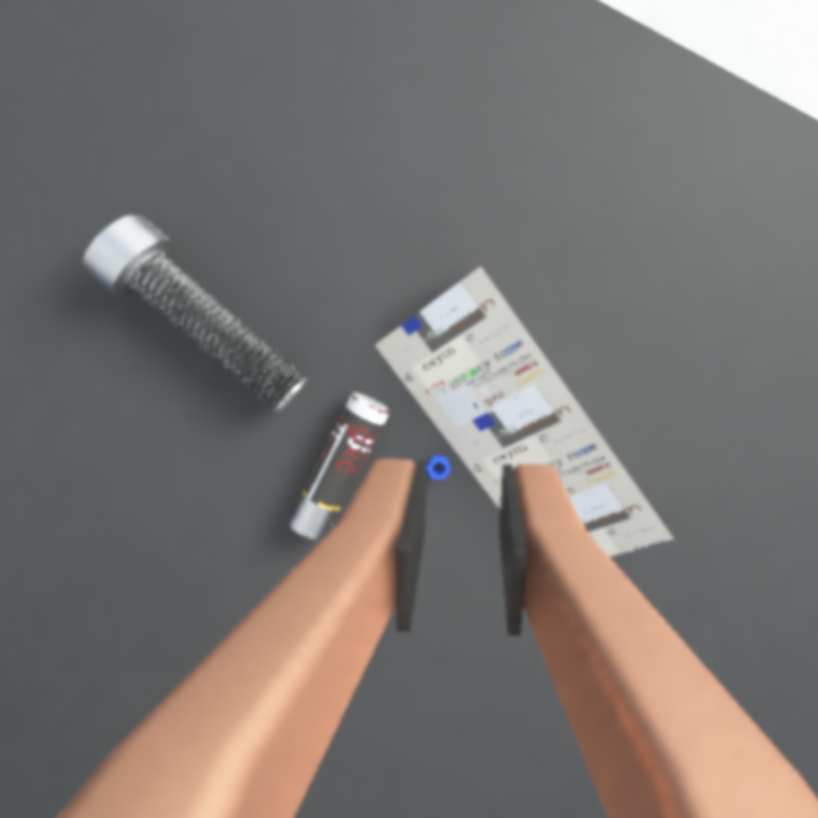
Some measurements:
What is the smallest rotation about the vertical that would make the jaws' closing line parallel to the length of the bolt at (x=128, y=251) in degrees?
41
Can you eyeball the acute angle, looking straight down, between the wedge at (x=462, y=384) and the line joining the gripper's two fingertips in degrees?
52
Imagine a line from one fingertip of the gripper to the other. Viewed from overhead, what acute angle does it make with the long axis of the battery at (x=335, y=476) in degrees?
64
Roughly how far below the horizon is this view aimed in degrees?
82
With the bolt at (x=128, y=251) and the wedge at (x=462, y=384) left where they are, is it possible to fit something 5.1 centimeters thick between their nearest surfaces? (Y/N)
N
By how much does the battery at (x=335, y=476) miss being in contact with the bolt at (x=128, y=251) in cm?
2.0
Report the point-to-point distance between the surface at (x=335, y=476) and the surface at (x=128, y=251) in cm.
12.0
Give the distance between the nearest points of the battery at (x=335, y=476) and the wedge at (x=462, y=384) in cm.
1.4
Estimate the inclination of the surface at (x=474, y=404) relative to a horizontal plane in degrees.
37
